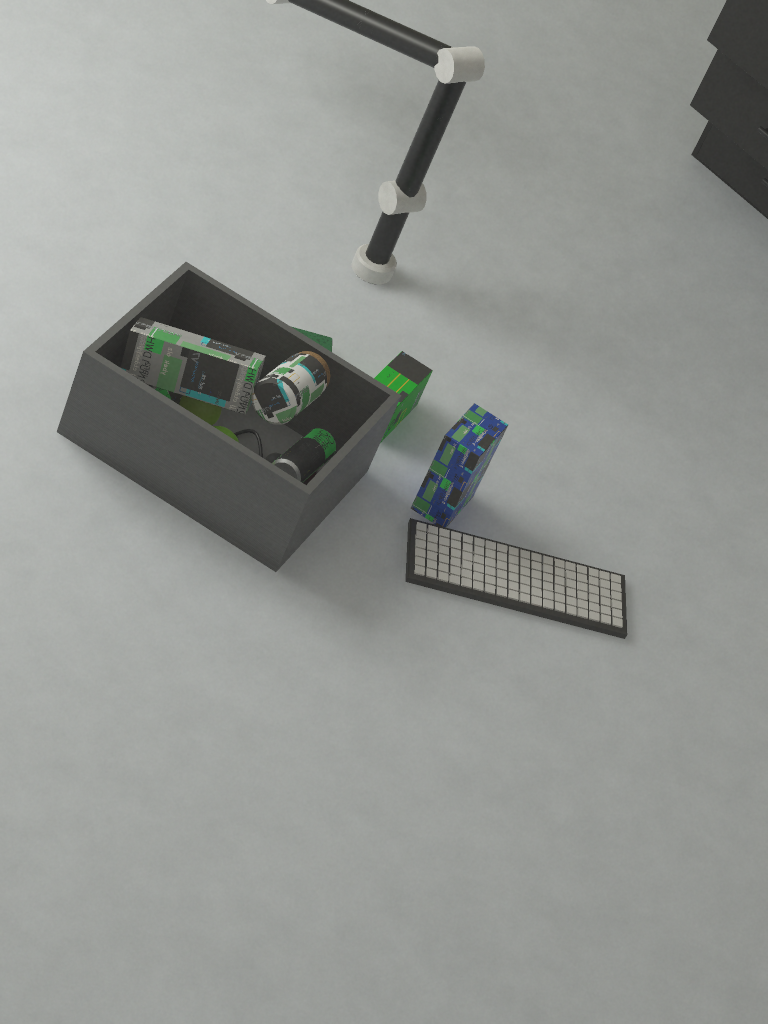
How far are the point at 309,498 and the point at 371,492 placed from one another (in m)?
0.299

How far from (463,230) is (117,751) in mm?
1451

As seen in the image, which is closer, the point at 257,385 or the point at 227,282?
the point at 257,385

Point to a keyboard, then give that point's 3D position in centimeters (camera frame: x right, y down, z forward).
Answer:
[516,578], at (20.4, 10.3, 405.6)

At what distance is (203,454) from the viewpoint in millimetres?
3864

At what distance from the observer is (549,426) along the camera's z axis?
436.4 cm

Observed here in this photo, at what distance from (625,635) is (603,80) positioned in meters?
1.513

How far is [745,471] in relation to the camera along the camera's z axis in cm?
444.7

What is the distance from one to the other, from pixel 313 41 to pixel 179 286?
3.329 feet

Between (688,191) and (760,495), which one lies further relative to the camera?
(688,191)

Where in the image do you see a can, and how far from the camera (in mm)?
[307, 454], 3978 mm

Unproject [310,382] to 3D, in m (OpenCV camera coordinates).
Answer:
(-0.110, -0.195, 3.949)

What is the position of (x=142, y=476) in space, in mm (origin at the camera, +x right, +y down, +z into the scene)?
(-362, -53, 3945)

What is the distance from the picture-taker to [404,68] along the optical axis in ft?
16.279

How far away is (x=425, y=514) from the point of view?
410.5 centimetres

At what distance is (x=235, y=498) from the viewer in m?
3.881

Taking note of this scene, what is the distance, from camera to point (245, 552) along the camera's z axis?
3.929 metres

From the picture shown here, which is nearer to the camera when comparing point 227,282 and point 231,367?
point 231,367

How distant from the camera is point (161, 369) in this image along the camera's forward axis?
3927 mm
